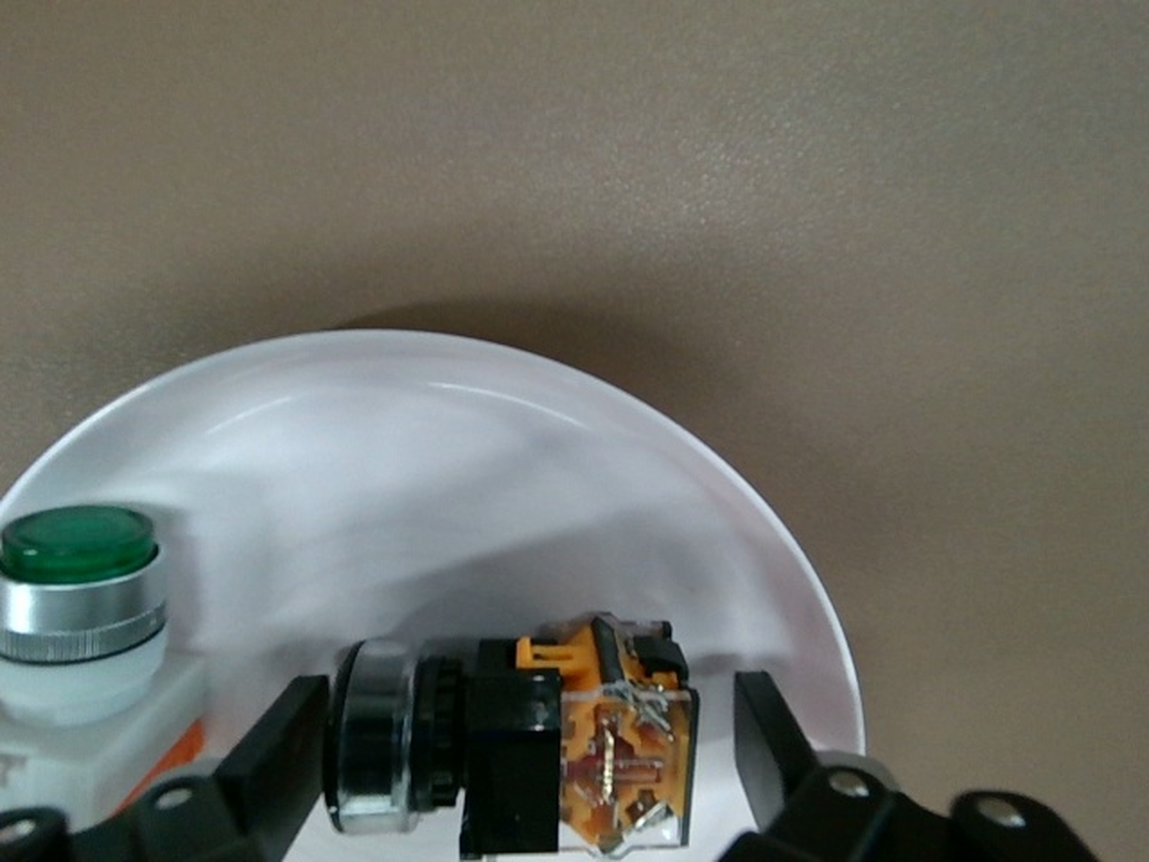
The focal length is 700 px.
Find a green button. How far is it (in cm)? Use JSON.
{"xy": [76, 593], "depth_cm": 12.1}
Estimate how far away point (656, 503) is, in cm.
14.3
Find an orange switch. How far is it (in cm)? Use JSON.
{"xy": [510, 747], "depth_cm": 12.7}
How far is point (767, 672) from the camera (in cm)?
15.1
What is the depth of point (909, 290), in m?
0.139
